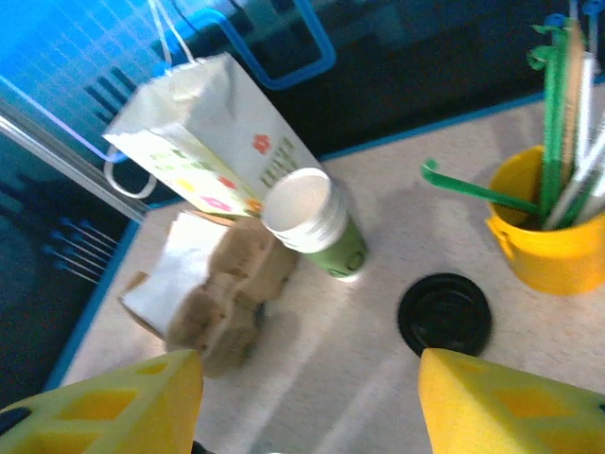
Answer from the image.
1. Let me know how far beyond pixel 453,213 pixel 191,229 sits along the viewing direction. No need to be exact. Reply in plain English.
Depth-wise, pixel 191,229 exceeds pixel 453,213 by 229 mm.
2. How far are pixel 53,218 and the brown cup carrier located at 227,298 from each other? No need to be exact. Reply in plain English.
The distance separating pixel 53,218 and the brown cup carrier located at 227,298 is roughly 583 mm.
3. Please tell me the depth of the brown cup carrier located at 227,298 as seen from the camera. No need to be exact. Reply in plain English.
From the lens, the brown cup carrier located at 227,298 is about 480 mm away.
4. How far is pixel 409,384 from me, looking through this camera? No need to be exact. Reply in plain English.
Along the camera's viewing axis, pixel 409,384 is 381 mm out.
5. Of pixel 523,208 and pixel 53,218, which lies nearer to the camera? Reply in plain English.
Weighing pixel 523,208 against pixel 53,218 for camera distance, the nearer is pixel 523,208.
